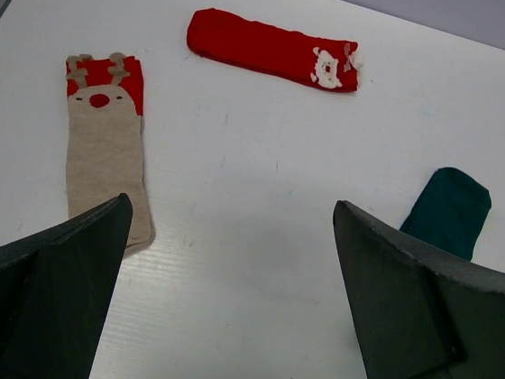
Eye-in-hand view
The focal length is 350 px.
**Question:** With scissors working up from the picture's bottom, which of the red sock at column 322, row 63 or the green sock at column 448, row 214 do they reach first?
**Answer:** the green sock

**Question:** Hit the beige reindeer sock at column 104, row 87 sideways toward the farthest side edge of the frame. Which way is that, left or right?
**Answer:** right

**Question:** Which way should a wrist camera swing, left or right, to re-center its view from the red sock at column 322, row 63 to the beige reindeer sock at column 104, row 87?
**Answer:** left

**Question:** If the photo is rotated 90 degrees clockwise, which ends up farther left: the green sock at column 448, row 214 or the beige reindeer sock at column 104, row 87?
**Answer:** the green sock

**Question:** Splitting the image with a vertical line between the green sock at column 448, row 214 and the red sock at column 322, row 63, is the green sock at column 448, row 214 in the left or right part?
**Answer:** right

